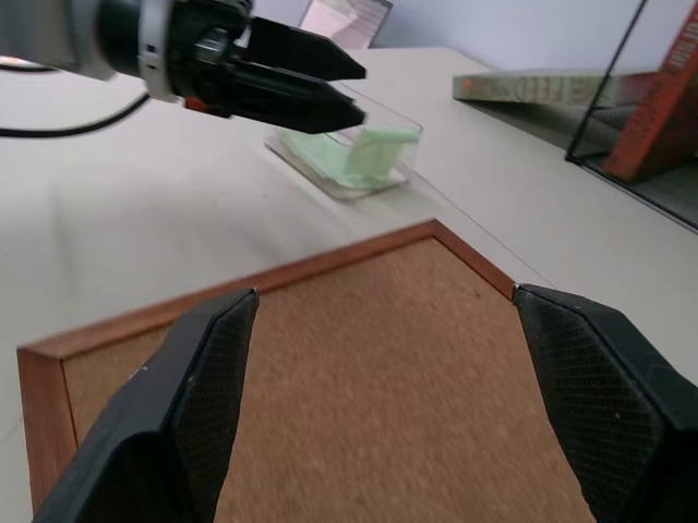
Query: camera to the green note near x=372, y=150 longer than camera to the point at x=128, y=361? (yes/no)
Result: Yes.
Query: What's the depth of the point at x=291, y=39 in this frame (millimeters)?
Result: 256 millimeters or so.
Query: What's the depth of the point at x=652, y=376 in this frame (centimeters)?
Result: The point at x=652, y=376 sits about 6.2 centimeters away.
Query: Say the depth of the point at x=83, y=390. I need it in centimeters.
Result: The point at x=83, y=390 sits about 20.2 centimeters away.
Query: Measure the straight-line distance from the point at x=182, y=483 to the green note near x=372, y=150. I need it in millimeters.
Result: Roughly 343 millimeters.
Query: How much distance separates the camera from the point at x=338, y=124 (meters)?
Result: About 0.235 meters from the camera.
